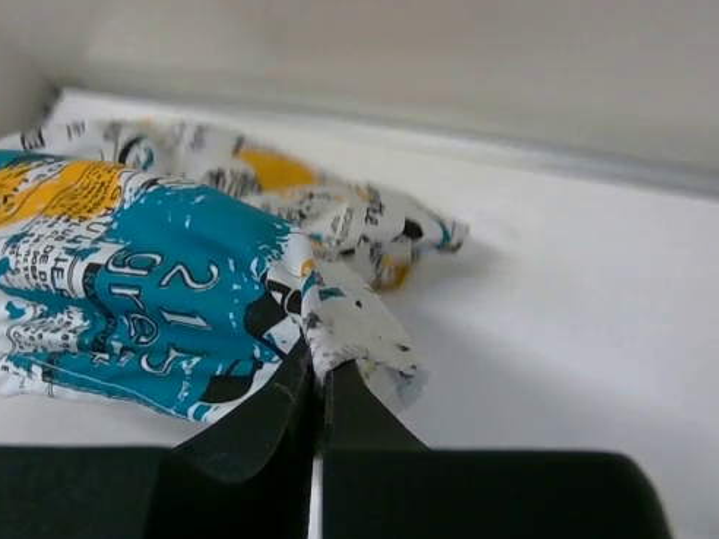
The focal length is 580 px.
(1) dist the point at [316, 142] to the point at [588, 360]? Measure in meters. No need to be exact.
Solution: 0.36m
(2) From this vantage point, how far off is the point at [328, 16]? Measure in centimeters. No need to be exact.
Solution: 49cm
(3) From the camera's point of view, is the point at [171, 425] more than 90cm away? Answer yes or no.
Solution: No
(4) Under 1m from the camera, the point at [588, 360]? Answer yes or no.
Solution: Yes
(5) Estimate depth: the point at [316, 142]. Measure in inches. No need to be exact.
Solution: 25in
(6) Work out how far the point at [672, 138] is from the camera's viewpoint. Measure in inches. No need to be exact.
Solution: 19in
